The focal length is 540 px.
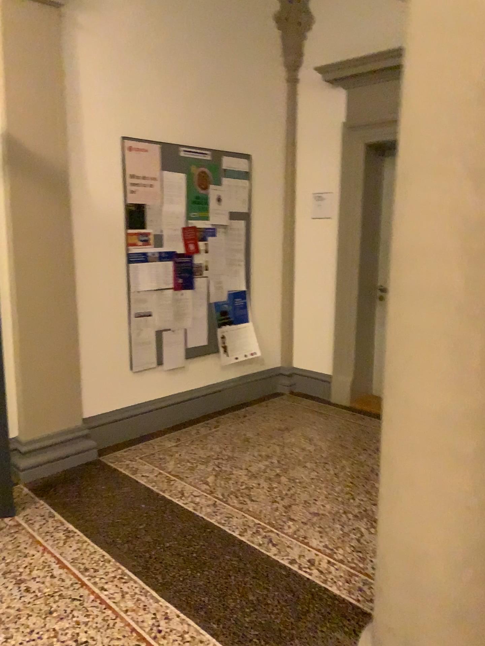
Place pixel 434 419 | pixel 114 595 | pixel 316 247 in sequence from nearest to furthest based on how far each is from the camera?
pixel 434 419 < pixel 114 595 < pixel 316 247

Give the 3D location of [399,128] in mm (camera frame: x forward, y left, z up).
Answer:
(1335, -391, 465)

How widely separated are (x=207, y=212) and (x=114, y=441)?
1868mm

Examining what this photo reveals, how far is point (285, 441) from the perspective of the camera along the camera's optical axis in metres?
3.79

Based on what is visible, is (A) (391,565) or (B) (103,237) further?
(B) (103,237)

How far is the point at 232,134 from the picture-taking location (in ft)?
14.3

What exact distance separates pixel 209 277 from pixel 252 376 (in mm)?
1011

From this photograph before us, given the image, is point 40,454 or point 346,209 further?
point 346,209

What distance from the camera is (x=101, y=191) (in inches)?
141

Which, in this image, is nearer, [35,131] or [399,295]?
[399,295]

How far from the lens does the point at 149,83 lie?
12.2 feet

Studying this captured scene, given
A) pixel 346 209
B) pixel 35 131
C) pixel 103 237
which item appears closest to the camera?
pixel 35 131

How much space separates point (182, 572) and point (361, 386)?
8.75 ft

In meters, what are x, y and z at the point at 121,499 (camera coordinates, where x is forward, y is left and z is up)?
(2.97, 0.66, -1.02)

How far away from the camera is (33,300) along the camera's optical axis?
3.20 m

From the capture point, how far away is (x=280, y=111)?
4664 millimetres

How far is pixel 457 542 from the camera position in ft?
4.52

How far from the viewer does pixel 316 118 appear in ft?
14.9

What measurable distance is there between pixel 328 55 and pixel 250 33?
26.1 inches

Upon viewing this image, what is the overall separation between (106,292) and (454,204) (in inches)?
111

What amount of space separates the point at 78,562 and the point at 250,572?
0.77m

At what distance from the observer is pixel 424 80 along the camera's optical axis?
127 centimetres

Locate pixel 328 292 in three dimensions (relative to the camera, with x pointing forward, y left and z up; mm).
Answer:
(4586, -741, 198)
